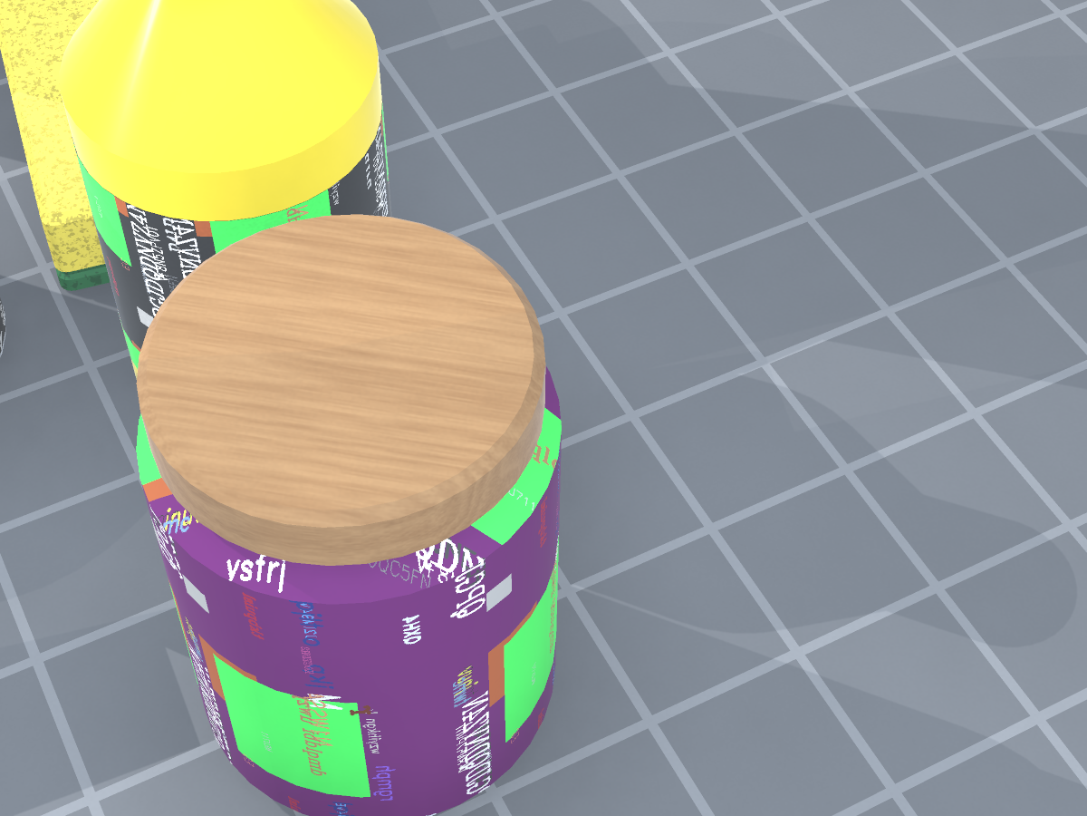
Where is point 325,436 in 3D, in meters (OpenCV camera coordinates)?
(-0.036, 0.005, 0.297)

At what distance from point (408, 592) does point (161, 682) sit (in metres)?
0.11

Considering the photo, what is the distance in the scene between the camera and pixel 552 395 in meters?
0.33

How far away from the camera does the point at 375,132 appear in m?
0.38

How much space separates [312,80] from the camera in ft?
1.18

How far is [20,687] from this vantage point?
391 millimetres

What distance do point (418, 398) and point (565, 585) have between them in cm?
11.7

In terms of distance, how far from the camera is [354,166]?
1.238 ft

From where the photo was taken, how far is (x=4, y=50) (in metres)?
0.48

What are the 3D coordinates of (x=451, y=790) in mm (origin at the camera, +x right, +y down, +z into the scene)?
(-18, 77, 362)

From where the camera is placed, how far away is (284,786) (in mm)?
360

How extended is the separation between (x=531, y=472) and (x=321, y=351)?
0.138 ft

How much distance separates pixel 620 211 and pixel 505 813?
17.7cm

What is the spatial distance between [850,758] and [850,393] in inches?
3.93

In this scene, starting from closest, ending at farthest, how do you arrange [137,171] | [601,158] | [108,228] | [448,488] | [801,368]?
[448,488] → [137,171] → [108,228] → [801,368] → [601,158]

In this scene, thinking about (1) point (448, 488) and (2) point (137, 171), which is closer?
(1) point (448, 488)

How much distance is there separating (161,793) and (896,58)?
0.30 m

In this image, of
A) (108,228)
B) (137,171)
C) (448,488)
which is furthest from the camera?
(108,228)

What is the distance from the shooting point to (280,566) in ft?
0.99

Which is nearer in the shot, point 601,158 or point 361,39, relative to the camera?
point 361,39

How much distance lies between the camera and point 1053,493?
16.78 inches

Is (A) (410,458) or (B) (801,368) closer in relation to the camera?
(A) (410,458)

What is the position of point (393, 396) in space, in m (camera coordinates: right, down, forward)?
(-0.025, -0.002, 0.303)
